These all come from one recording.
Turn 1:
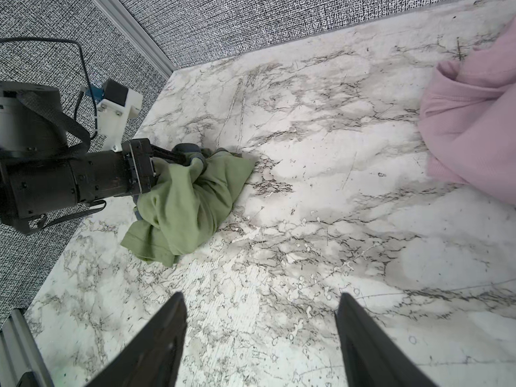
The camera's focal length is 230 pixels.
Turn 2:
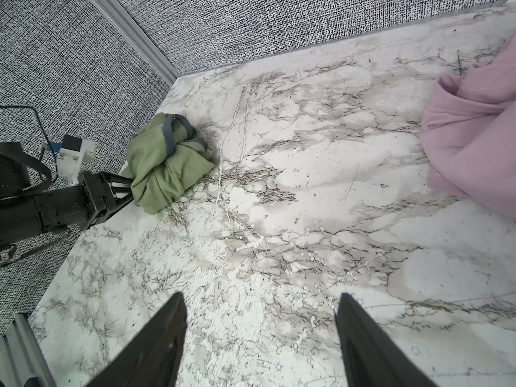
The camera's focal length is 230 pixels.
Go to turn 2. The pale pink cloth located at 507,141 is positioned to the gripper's right.
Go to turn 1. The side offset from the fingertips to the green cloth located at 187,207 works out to 9.7 cm left.
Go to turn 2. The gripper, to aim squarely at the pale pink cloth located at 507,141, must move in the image up.
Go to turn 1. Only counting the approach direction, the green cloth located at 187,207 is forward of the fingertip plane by 19.1 cm.
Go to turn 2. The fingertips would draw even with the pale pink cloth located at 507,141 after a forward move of 10.8 cm.
